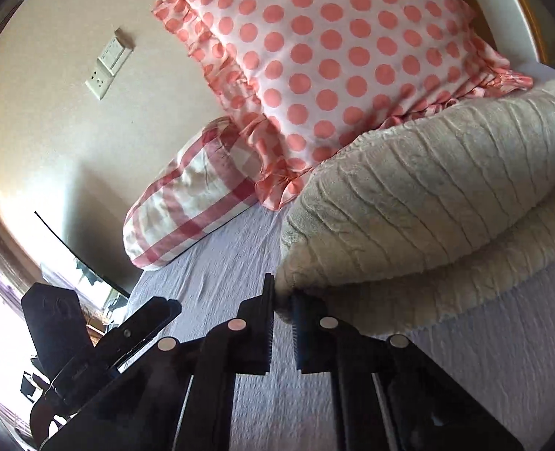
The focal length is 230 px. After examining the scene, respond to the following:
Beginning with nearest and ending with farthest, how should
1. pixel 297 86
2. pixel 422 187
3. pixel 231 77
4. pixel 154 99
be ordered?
pixel 422 187 → pixel 297 86 → pixel 231 77 → pixel 154 99

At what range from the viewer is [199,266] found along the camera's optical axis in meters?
0.373

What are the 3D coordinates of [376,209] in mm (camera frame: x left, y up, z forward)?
(-45, 7, 95)

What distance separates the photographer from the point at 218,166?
33.1 centimetres

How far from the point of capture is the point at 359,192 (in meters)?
0.098

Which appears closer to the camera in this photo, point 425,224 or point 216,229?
point 425,224

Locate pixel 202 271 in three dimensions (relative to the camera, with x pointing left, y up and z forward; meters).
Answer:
(0.124, -0.075, 0.354)

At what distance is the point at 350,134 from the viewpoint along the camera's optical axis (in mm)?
287

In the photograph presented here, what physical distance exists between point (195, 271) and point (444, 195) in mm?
373

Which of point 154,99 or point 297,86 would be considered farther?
point 154,99

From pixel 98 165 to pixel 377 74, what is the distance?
2.438 ft

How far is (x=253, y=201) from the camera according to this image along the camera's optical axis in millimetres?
380

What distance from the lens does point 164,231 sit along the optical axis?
0.401 meters

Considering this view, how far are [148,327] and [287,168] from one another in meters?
0.295

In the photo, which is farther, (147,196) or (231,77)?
(147,196)

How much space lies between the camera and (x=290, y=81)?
0.250m

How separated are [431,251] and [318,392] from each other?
0.118 m

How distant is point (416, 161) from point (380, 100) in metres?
0.221

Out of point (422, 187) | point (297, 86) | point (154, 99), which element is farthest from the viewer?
point (154, 99)

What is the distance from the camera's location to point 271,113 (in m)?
0.289

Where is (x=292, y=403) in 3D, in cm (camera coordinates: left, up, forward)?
(-1.0, -12.9, 12.7)

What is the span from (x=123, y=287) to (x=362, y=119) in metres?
1.049

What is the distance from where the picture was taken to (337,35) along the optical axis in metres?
0.202
